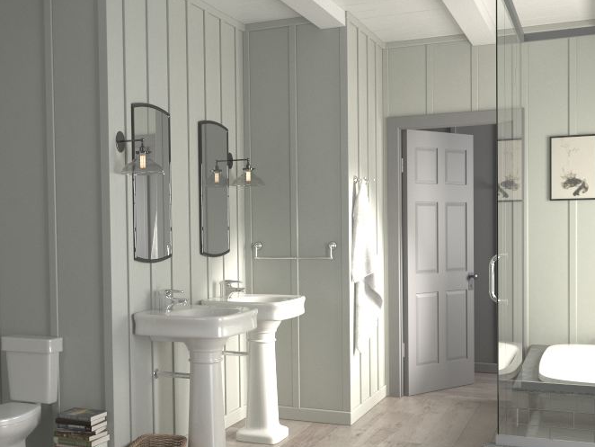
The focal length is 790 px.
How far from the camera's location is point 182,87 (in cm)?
479

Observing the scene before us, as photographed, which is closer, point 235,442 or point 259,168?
point 235,442

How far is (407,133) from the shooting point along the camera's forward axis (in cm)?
637

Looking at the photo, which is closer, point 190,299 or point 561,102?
point 561,102

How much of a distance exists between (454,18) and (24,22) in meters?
2.99

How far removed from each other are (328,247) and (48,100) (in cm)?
219

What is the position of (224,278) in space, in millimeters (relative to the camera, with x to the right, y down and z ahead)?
(-491, 367, 5289)

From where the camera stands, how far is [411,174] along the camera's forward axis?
6392 mm

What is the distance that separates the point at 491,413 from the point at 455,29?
2.79 m

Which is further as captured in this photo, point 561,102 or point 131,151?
point 131,151

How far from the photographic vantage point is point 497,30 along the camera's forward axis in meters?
3.29

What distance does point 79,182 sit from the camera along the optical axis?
13.3ft

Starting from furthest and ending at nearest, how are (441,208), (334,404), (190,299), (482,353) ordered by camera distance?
(482,353)
(441,208)
(334,404)
(190,299)

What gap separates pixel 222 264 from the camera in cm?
528

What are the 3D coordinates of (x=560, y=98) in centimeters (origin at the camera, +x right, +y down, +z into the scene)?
(101, -48, 321)

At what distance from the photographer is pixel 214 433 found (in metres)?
4.21

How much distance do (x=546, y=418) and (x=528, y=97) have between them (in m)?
1.27

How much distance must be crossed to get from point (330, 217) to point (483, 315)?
8.53 feet

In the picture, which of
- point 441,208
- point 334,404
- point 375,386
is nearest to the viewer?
point 334,404

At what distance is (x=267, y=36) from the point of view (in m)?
5.62

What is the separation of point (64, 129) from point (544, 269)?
2.45 m

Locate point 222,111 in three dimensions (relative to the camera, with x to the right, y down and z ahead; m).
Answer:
(-0.50, -0.74, 5.30)

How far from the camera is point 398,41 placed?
249 inches
